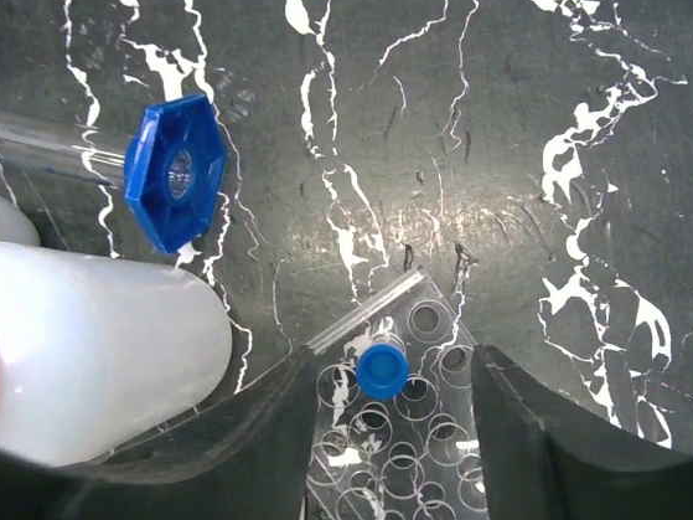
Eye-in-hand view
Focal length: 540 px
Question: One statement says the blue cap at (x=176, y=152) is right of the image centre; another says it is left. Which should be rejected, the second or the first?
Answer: the first

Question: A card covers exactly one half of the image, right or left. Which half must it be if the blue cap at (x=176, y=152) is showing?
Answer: right

